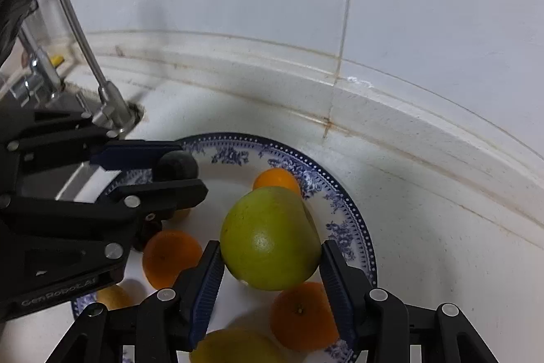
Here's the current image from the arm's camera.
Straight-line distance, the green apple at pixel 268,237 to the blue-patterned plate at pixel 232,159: 4 in.
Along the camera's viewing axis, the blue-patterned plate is 8 in out.
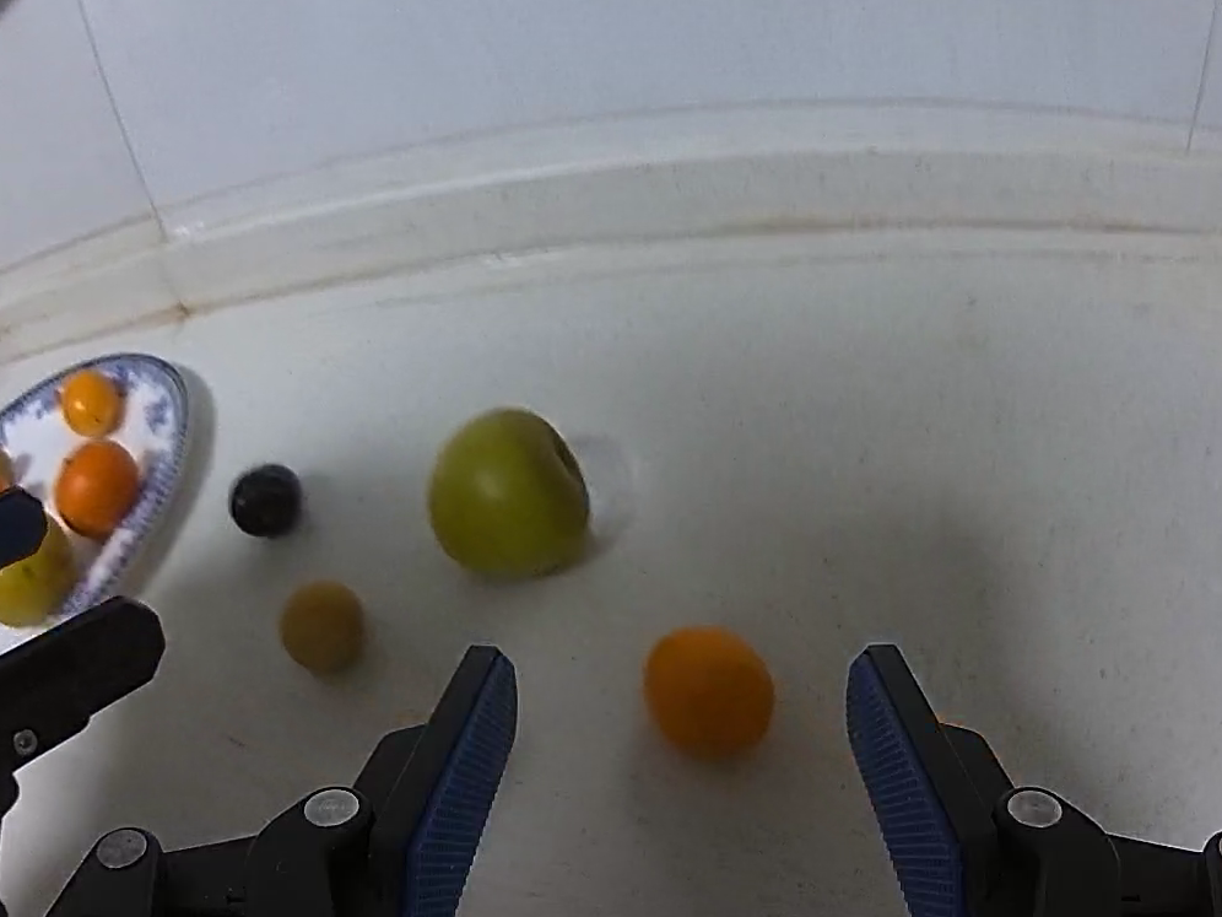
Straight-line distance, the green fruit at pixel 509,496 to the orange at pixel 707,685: 3 in.
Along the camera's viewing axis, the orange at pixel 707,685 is 7 in out.
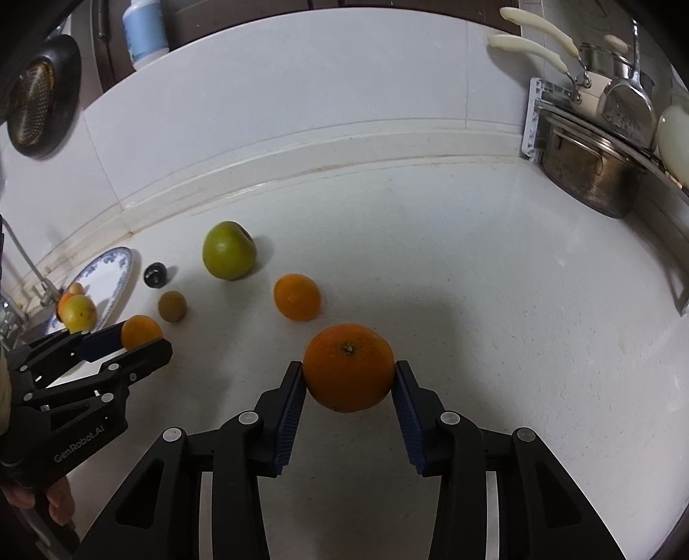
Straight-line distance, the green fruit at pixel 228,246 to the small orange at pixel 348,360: 6 in.
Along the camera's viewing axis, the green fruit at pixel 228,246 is 8 in out.
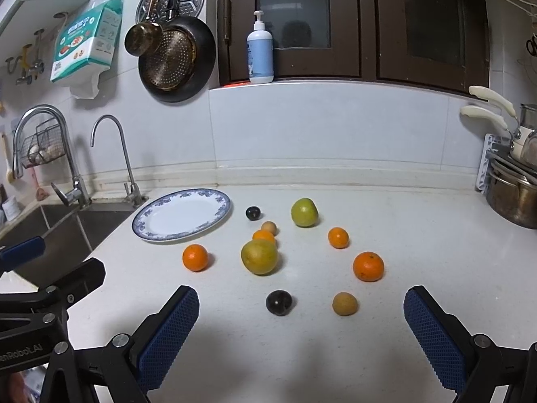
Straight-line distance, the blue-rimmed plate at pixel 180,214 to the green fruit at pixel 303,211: 11 in.
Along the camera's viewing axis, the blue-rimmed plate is 19 in out.
